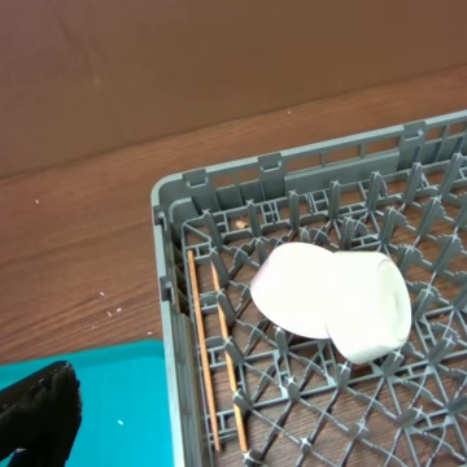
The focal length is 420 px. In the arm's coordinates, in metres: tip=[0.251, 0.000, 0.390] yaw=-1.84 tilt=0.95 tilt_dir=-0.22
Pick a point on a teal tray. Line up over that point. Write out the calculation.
Teal tray: pixel (123, 436)
Where the gripper would land: (304, 454)
Error right in the picture ≈ -0.197 m
Error up in the picture ≈ 0.016 m
Picture right, in the arm's axes = (cos(yaw), sin(yaw)) = (cos(-1.84), sin(-1.84)) = (-0.266, -0.964)
Picture up, in the arm's axes = (-sin(yaw), cos(yaw)) = (0.964, -0.266)
Move = error right × picture right + error up × picture up = -0.197 × (-0.266, -0.964) + 0.016 × (0.964, -0.266) = (0.068, 0.186) m
New position = tip + move = (0.251, 0.000) + (0.068, 0.186) = (0.319, 0.186) m
Length of the move = √(0.068² + 0.186²) = 0.198 m
Lined up already (within 0.02 m)? 0.198 ≥ 0.02, so no
